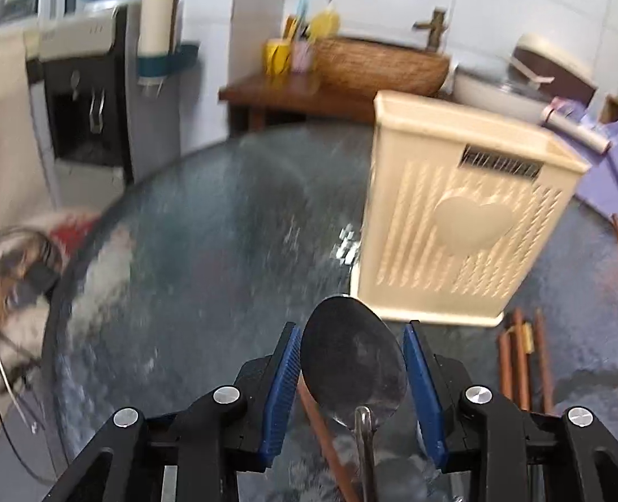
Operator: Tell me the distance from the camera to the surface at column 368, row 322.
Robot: ~13.1 cm
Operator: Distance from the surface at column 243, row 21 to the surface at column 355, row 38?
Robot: ~36.5 cm
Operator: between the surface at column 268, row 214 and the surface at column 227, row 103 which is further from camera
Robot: the surface at column 227, row 103
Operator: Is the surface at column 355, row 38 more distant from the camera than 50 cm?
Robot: yep
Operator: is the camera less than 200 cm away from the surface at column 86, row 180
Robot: yep
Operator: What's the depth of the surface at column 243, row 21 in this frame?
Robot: ~81.3 cm
